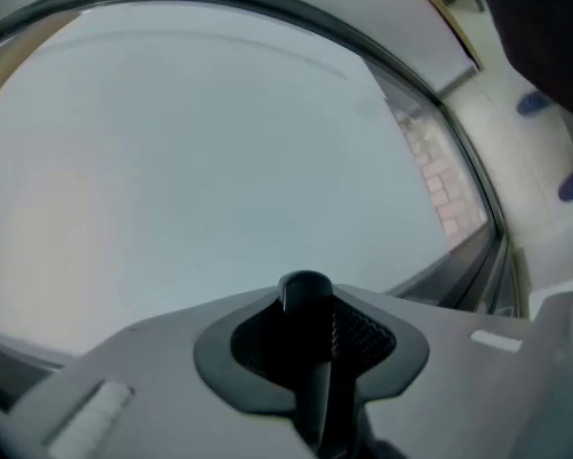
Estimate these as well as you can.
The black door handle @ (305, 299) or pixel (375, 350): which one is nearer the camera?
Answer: pixel (375, 350)
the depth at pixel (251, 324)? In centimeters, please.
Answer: 7.9
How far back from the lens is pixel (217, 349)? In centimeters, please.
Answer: 5.9
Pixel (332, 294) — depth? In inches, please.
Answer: 3.9
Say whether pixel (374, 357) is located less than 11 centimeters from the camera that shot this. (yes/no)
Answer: Yes.
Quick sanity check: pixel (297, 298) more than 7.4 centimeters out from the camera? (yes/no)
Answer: Yes.
